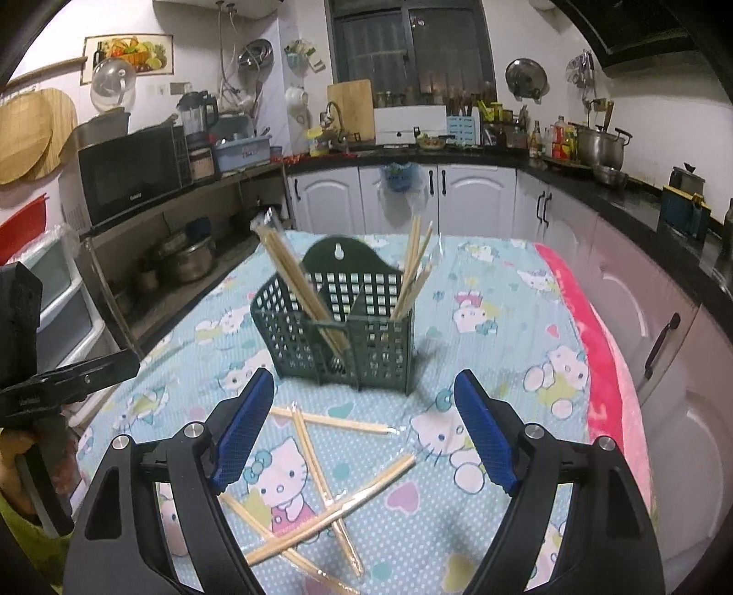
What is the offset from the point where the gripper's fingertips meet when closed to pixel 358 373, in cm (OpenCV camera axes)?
(-0.8, 4.7, 18.7)

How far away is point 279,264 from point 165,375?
30.0cm

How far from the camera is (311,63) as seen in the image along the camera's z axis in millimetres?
1474

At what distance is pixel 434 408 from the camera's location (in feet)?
0.942

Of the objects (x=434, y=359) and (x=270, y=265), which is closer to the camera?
(x=434, y=359)

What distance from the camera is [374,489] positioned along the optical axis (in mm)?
210

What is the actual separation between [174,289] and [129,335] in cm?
32.4

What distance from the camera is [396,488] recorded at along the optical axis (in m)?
0.215

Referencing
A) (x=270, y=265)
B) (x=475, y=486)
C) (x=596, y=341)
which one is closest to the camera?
(x=475, y=486)

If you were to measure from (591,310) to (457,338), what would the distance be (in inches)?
11.25

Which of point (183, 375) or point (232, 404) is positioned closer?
point (232, 404)

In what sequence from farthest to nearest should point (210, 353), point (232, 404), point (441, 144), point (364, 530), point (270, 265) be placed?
1. point (441, 144)
2. point (270, 265)
3. point (210, 353)
4. point (364, 530)
5. point (232, 404)

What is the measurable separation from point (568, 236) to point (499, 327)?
0.543m

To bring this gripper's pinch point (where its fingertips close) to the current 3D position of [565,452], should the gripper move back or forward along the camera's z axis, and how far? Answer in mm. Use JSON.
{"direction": "back", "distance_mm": 70}

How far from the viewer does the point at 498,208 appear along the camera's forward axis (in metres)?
1.267

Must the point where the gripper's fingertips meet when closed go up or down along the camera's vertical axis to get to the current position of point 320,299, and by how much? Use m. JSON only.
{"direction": "up", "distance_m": 0.039}

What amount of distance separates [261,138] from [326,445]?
4.958ft

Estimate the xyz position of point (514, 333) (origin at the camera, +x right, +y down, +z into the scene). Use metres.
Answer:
(0.219, 0.048, 0.366)

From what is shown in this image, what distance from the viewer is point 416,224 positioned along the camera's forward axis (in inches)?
11.49

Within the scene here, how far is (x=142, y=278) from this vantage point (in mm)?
879

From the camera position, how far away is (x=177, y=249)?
0.935 m

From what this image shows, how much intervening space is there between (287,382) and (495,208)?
1.341 m

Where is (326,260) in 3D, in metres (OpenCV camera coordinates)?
(-0.044, -0.047, 0.325)

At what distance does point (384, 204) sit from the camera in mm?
1441

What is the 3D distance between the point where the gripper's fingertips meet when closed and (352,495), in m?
0.158

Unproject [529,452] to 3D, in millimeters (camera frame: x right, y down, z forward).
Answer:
(48, 44, 62)
